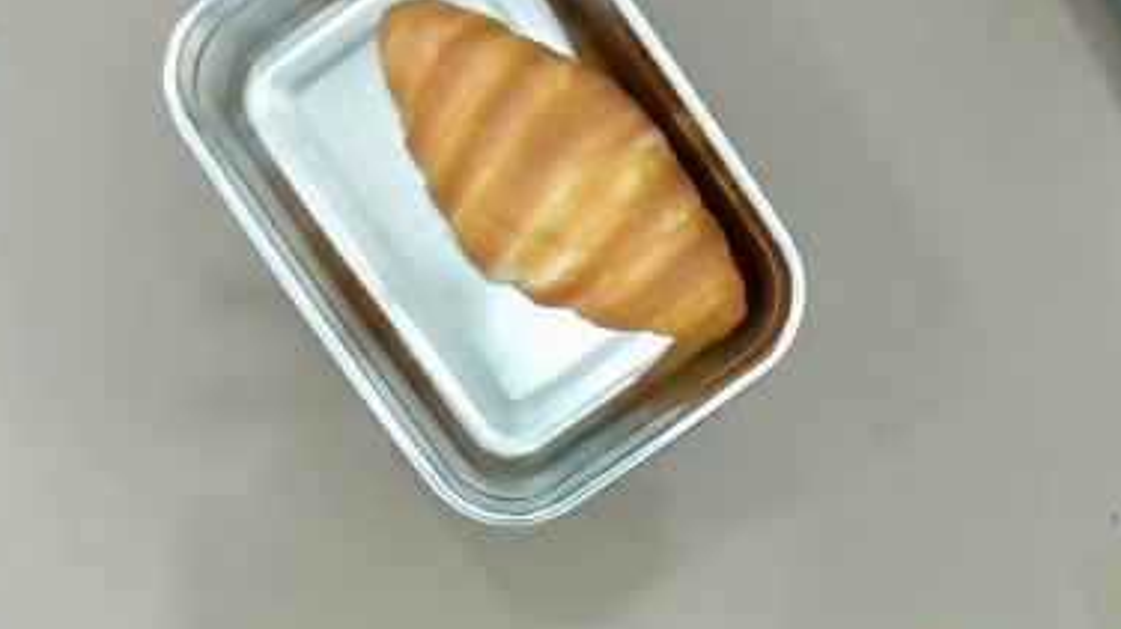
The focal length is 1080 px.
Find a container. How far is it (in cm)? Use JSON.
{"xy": [517, 406], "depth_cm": 36.5}
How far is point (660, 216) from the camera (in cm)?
31.6
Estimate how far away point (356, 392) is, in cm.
36.3
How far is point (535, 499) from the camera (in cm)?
34.2
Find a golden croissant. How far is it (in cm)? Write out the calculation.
Location: (553, 174)
Opposite edges: (445, 4), (647, 328)
Size in pixels = sqrt((647 - 445)^2 + (328 - 4)^2) = 382 px
Physical size: about 12.0 cm
Distance from the camera = focal length * physical size / size in pixels = 1080 * 12.0 / 382 = 33.9 cm
